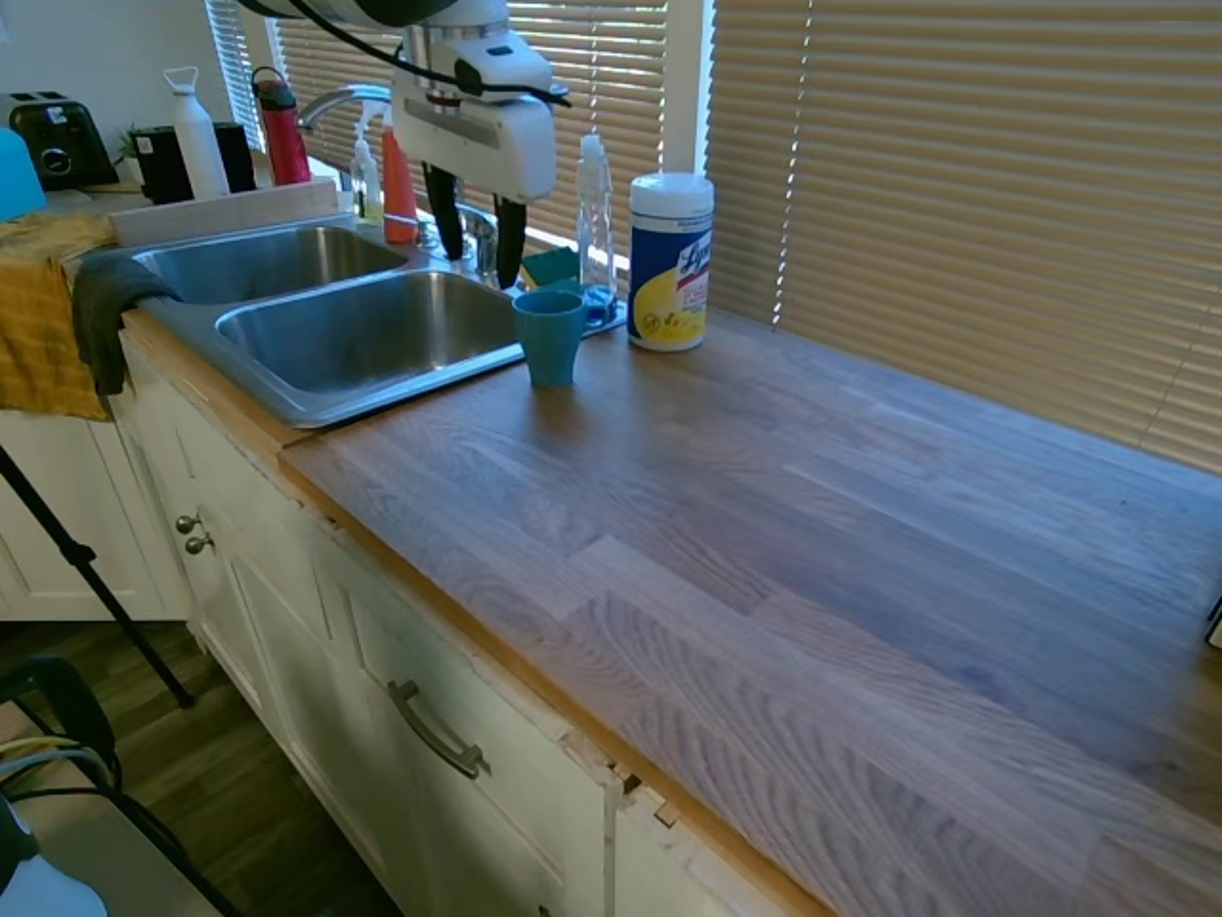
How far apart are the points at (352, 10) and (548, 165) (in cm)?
17.7
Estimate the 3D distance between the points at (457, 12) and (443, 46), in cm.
2.6
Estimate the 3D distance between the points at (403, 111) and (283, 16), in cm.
14.1
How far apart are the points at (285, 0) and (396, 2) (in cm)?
9.6
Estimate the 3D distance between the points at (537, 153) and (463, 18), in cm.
11.0
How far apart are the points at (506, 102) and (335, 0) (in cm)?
13.5
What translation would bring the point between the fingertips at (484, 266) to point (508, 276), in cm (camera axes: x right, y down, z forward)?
2.9, 1.8, -3.4
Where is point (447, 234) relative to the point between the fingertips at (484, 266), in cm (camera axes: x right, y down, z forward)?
-3.6, -3.3, 0.2
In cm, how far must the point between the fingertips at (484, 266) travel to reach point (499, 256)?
5.3
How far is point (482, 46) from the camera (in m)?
0.586
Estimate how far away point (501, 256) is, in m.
0.696
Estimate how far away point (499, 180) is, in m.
0.635
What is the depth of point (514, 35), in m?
0.611
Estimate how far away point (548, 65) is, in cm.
59.4
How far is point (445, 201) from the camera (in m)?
0.729
